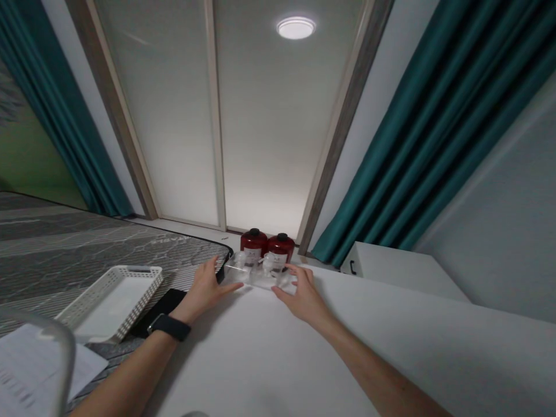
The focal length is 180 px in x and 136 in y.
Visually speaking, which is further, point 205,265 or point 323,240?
point 323,240

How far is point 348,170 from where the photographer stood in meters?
1.08

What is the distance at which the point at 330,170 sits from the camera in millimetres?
1158

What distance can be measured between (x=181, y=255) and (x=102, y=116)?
164.0cm

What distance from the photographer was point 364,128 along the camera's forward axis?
0.94 m

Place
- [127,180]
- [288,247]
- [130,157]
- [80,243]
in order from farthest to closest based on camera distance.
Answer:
[127,180] → [130,157] → [80,243] → [288,247]

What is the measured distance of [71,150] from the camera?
1428 millimetres

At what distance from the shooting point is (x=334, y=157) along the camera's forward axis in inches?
43.63

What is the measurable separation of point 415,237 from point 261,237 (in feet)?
3.62

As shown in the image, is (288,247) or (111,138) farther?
(111,138)

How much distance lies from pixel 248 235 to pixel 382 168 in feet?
2.73

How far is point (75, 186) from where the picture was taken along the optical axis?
5.965 ft

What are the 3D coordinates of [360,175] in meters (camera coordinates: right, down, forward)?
(0.432, -0.235, 1.022)

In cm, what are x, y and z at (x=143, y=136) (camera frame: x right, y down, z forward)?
(-113.7, -81.1, 145.2)

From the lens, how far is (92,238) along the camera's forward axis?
83.9cm

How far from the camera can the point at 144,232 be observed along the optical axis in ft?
3.07

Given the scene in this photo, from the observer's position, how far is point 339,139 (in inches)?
41.37

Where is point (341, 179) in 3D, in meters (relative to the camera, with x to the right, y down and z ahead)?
(0.371, -0.229, 1.131)

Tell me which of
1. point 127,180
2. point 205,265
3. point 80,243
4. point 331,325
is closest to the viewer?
point 331,325

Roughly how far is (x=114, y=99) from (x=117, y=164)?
2.295 ft

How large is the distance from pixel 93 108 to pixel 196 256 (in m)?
1.76

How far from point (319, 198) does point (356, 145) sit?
47.1cm

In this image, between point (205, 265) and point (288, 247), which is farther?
point (288, 247)
